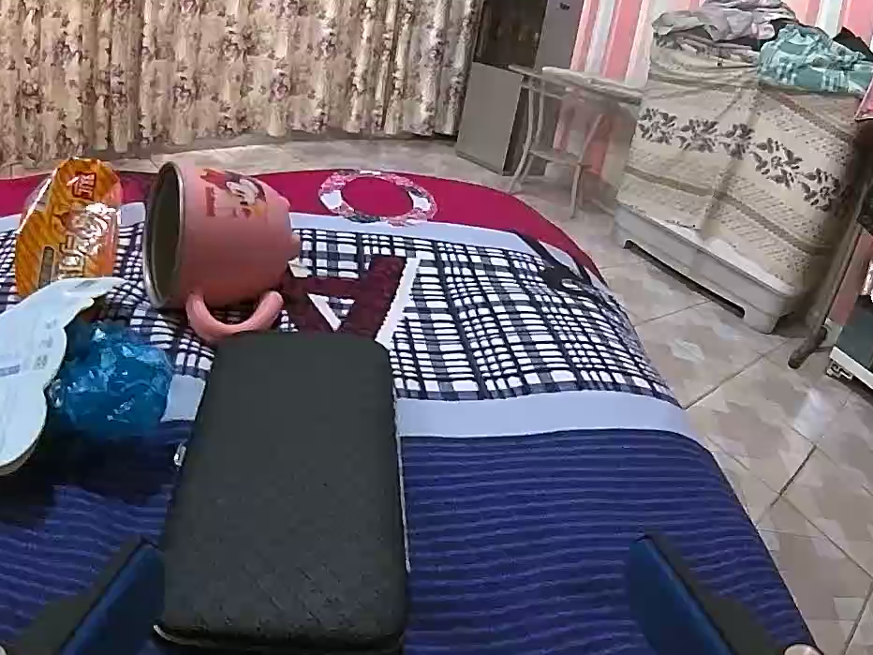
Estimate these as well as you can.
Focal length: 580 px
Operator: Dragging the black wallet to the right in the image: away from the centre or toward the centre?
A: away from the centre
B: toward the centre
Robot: B
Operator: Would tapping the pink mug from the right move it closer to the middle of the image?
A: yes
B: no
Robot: B
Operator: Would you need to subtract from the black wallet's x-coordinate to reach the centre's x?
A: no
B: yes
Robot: A
